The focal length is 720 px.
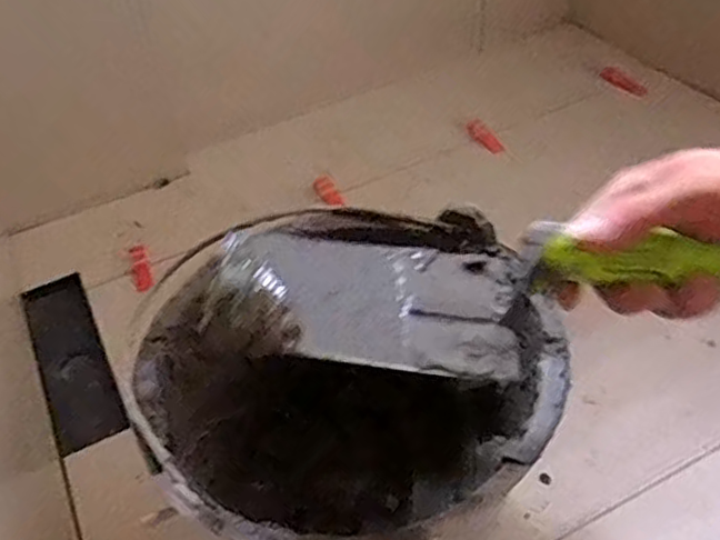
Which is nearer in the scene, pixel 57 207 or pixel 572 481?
pixel 572 481

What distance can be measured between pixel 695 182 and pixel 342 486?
48.6 cm

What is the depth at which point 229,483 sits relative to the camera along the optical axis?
683 millimetres

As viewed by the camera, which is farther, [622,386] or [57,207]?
[57,207]

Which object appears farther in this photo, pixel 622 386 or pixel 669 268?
pixel 622 386

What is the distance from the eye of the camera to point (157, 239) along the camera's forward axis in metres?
1.06

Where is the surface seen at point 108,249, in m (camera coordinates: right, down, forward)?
(-0.367, -0.030, 1.042)

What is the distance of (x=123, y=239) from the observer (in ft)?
3.47

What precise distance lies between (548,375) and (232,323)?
242 millimetres

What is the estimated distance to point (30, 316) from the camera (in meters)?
0.95

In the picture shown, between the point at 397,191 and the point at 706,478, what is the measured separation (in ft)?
2.03

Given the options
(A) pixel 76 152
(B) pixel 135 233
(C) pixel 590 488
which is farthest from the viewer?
(A) pixel 76 152

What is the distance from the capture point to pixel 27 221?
1130 millimetres

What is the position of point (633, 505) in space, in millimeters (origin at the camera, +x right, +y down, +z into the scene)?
(253, 217, 673)

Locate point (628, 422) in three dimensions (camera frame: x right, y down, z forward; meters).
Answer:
(0.286, 0.163, 0.777)

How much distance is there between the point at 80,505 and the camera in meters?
0.74

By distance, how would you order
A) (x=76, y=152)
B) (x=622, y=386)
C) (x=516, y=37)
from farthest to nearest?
(x=516, y=37)
(x=76, y=152)
(x=622, y=386)

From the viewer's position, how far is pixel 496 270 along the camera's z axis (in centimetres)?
46.2

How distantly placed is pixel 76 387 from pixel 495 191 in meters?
0.67

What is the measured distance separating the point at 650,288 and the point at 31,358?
0.78 meters

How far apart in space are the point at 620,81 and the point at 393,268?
38.43 inches

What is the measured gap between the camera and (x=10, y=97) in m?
1.08

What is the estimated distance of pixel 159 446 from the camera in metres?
0.48
